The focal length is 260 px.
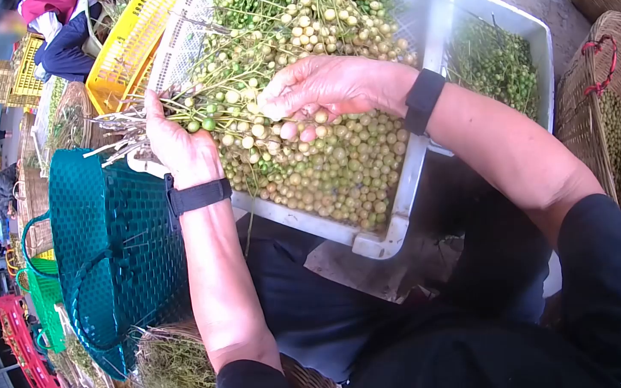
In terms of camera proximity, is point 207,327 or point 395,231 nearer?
point 207,327

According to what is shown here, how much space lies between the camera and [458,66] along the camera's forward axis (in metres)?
0.42

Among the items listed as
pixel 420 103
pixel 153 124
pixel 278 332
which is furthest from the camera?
pixel 278 332

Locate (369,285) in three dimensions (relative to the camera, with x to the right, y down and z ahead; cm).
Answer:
(16.5, 26.1, 70.4)

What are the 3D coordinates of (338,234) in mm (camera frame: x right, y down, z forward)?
(38, 57, 365)

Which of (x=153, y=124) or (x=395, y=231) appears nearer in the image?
(x=153, y=124)

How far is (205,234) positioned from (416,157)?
0.27 metres

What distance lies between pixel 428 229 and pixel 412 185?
378 millimetres

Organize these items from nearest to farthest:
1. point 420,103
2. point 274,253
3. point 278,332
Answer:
point 420,103 < point 278,332 < point 274,253

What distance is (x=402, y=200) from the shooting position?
331mm

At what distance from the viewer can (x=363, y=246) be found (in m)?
0.33

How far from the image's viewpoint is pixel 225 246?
0.860 ft

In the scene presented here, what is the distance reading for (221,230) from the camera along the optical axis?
264 millimetres

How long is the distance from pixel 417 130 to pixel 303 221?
8.41 inches

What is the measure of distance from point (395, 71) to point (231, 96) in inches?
7.14

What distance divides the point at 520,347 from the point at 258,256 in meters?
0.44

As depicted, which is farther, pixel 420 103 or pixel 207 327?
pixel 207 327

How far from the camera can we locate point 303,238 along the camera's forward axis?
1.566 ft

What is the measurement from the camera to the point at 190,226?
0.826 feet

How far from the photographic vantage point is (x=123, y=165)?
1.517 feet

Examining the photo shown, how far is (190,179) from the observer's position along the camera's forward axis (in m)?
0.24

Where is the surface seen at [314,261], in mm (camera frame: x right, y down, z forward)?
(12, 197, 749)

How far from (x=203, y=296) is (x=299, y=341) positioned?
0.14 meters
